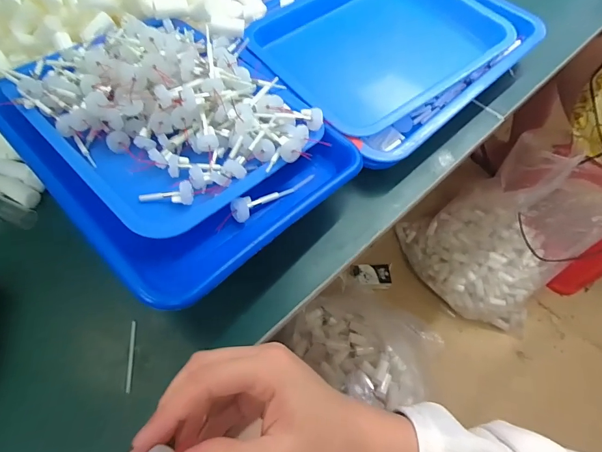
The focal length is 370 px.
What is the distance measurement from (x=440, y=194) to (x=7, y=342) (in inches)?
43.57

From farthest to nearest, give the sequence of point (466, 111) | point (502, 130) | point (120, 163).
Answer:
1. point (502, 130)
2. point (466, 111)
3. point (120, 163)

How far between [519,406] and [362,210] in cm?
102.2

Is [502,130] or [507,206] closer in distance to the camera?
[507,206]

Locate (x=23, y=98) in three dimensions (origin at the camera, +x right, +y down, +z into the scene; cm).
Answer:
(-26.9, -12.4, 33.5)

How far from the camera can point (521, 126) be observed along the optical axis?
1.203 m

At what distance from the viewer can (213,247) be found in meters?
0.316

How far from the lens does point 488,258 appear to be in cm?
103.4

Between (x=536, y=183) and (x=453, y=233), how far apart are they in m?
0.234

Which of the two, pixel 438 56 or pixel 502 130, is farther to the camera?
pixel 502 130

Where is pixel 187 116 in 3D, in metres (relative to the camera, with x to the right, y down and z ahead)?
(-0.111, -0.106, 0.353)

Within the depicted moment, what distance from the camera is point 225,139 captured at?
0.358m

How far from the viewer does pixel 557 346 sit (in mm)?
1111

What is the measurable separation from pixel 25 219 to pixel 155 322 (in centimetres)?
18.6

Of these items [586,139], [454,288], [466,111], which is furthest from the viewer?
[454,288]

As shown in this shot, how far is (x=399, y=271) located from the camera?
1127 millimetres

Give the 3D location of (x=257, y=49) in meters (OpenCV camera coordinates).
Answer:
(-0.054, -0.215, 0.449)

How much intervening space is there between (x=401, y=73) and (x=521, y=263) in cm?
73.9

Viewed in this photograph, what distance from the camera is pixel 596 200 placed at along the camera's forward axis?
0.927 metres

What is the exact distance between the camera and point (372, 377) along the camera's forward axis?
76.5cm

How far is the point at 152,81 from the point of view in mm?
337

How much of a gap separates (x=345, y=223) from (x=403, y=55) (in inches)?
9.98

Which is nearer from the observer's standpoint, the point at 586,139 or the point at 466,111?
the point at 466,111
